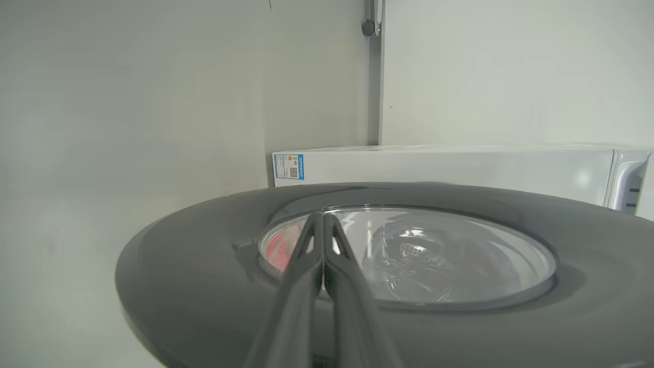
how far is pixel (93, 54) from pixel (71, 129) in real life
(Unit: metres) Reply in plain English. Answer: Approximately 0.128 m.
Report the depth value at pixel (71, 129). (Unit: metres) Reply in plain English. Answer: 0.365 m from the camera.
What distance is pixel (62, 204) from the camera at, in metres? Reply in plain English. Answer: 0.354 m or so.
